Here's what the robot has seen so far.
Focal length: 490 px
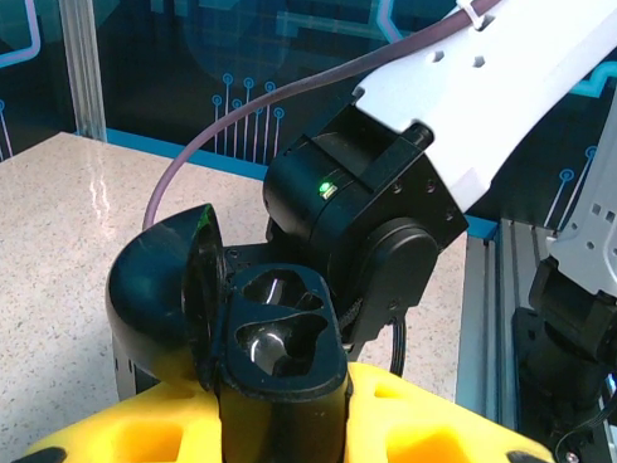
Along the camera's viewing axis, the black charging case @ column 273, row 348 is 3.5 inches out.
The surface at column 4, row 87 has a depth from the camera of 27.7 inches.
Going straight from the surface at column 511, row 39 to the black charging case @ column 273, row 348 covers 6.7 inches.
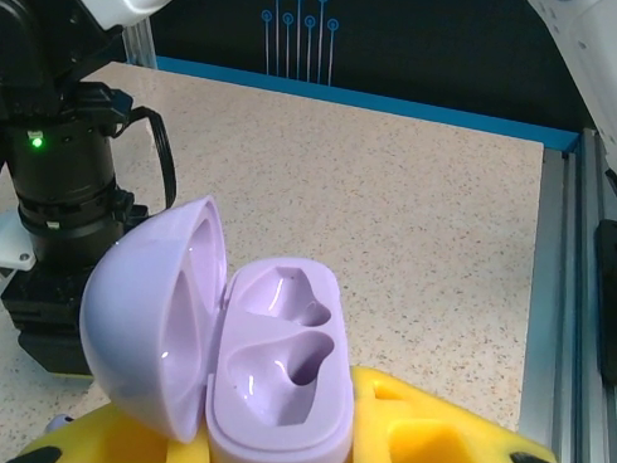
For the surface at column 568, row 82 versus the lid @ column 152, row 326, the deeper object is the surface at column 568, row 82.
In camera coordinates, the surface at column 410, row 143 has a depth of 25.2 inches.
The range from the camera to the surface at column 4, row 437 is 13.0 inches.
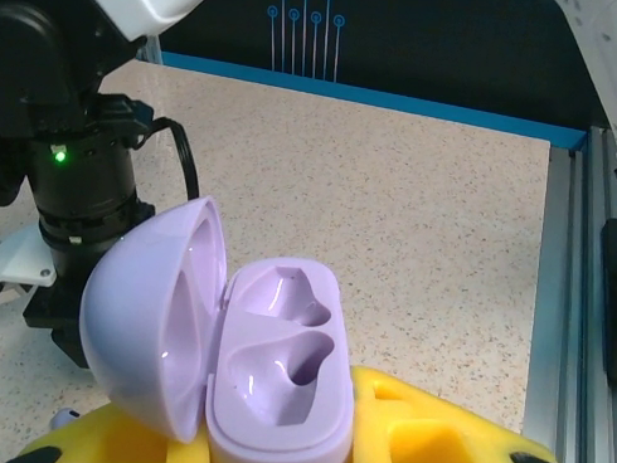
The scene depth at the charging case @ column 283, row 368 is 2.9 inches.
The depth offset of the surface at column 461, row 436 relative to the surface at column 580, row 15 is -7.5 inches.
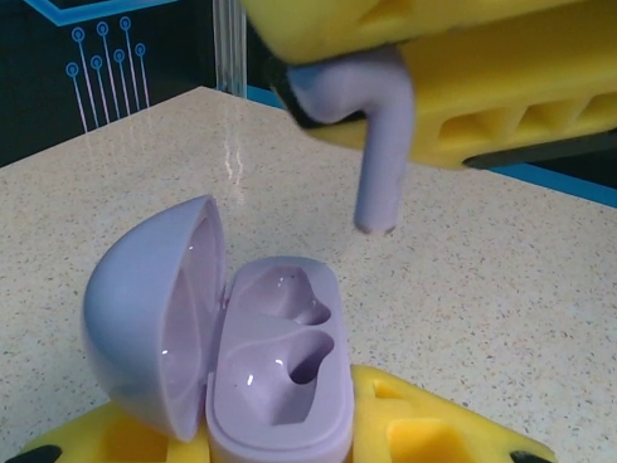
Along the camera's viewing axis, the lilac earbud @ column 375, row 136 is 2.6 inches out.
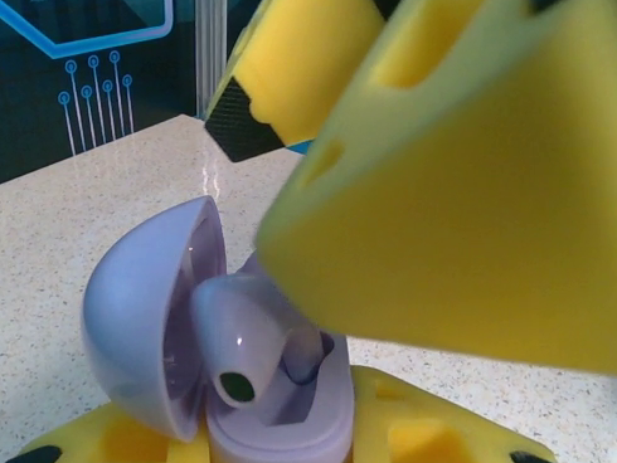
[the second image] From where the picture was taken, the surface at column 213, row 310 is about 3.3 inches away.
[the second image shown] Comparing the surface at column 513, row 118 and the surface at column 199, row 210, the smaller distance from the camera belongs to the surface at column 199, row 210.
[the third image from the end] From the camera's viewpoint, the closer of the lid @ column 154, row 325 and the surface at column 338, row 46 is the lid @ column 154, row 325.
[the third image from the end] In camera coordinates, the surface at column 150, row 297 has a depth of 2.3 inches.
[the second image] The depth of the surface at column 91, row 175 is 10.4 inches.
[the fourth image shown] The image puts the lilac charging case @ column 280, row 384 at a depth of 2.8 inches.
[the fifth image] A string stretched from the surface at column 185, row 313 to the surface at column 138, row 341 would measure 0.4 inches.
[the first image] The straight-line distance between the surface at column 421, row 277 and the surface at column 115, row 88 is 31.6 inches.
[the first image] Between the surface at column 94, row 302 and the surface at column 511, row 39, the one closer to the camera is the surface at column 511, row 39.
